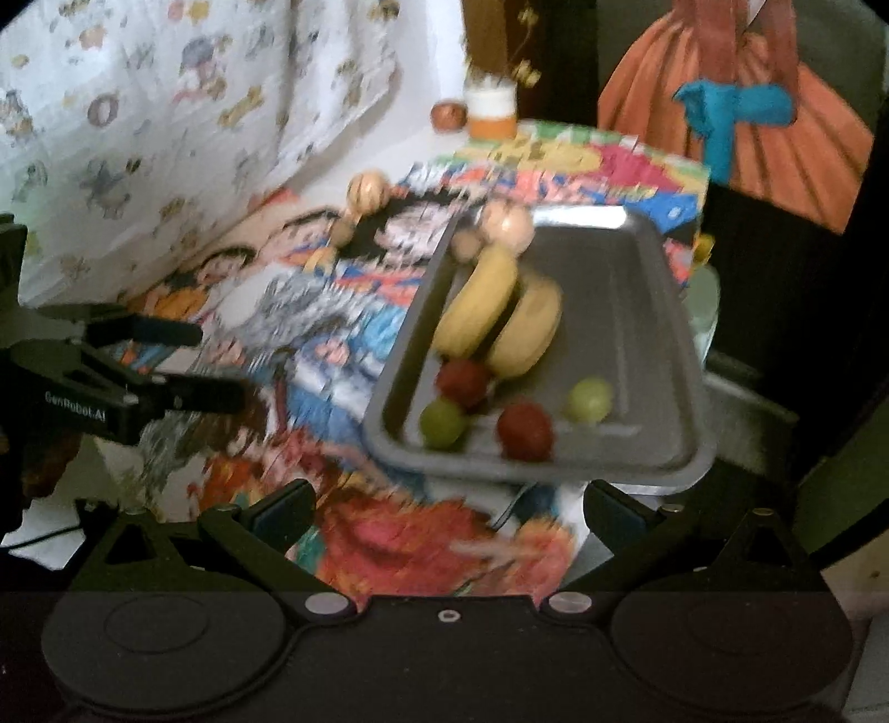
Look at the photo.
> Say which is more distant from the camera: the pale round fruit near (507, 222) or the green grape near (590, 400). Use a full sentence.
Checking the pale round fruit near (507, 222) against the green grape near (590, 400), the farther from the camera turns out to be the pale round fruit.
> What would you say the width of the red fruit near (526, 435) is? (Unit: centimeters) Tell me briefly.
Measured across, the red fruit near (526, 435) comes to 3.0 cm.
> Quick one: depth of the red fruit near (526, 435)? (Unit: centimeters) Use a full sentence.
The red fruit near (526, 435) lies at roughly 21.1 cm from the camera.
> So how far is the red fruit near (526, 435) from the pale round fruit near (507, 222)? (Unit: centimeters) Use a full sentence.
The red fruit near (526, 435) and the pale round fruit near (507, 222) sit about 19.8 cm from each other.
